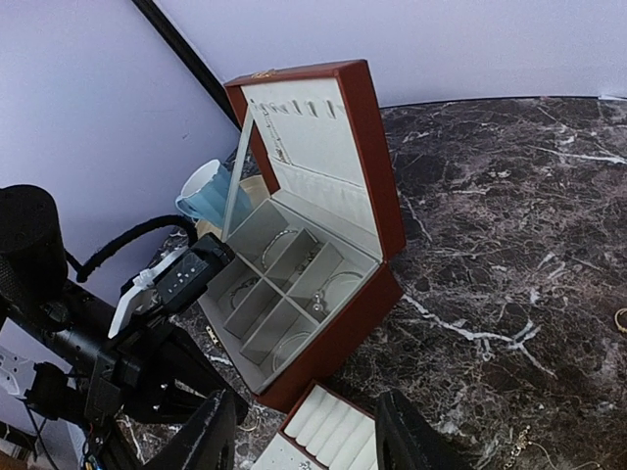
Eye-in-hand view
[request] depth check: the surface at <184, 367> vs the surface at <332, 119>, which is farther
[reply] The surface at <332, 119>.
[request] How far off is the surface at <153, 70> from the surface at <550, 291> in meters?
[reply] 0.871 m.
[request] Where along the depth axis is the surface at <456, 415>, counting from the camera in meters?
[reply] 0.228 m.
